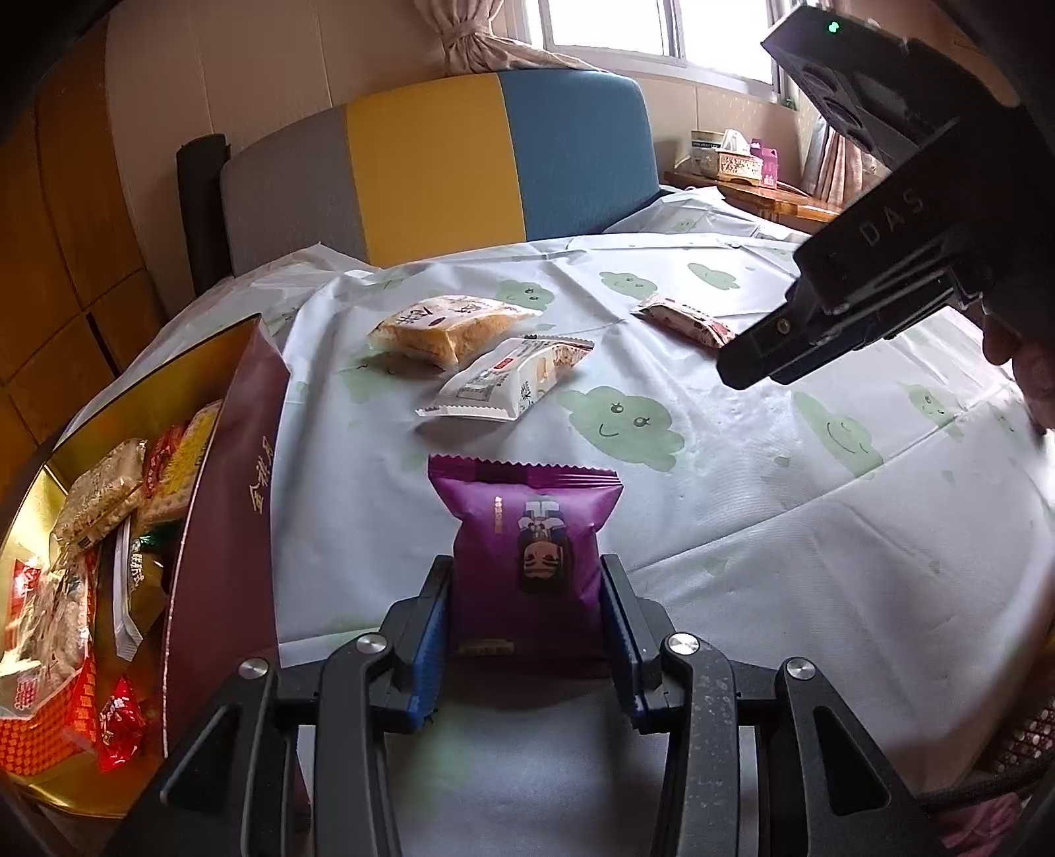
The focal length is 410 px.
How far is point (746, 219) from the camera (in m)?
0.599
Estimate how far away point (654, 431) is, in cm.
17.6
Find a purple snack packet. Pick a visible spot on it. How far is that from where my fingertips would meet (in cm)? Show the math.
Where the fingertips would meet: at (523, 565), depth ~ 13.1 cm
Purple snack packet: at (525, 587), depth ~ 9.6 cm
Ahead = object depth - fingertip depth = 9.6 - 13.1 = -3.5 cm
Right of the fingertips ~ 0.1 cm
Down from the fingertips ~ -0.3 cm
Straight-line distance = sqrt(ahead**2 + right**2 + down**2) = sqrt((-3.5)**2 + 0.1**2 + (-0.3)**2) = 3.5 cm
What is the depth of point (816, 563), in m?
0.117
